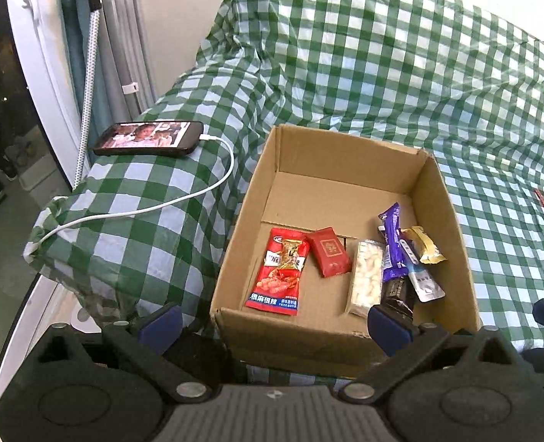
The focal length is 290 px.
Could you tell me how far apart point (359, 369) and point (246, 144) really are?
43 cm
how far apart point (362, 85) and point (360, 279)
54 cm
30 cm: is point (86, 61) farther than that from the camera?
yep
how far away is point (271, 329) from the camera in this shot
25 cm
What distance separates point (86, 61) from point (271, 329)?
86 cm
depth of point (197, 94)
48 cm
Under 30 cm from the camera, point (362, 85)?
nope
